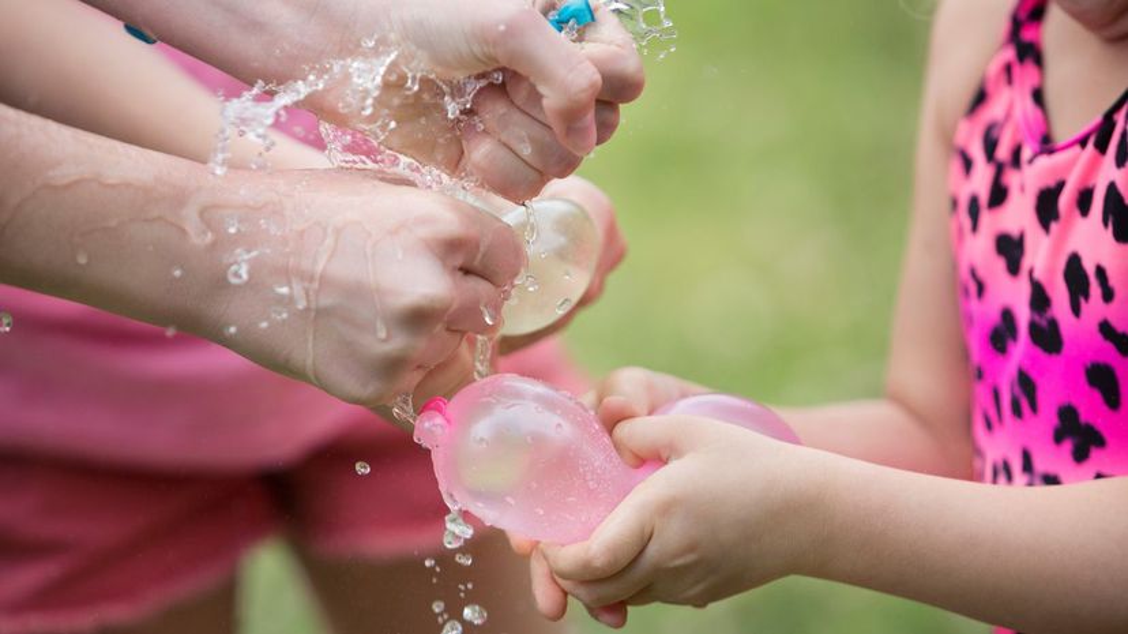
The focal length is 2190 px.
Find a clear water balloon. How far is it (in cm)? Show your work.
Location: (551, 262)
Opposite edges: (531, 331), (567, 201)
Size in the image = √((567 - 531)² + (331 - 201)²) = 135 px
Actual size ≈ 5.0 cm
Distance = focal length × actual size / size in the image = 2190 × 5.0 / 135 = 81.1 cm
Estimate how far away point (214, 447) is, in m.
0.906
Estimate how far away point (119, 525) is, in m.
0.889
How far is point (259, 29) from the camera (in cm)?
75.9
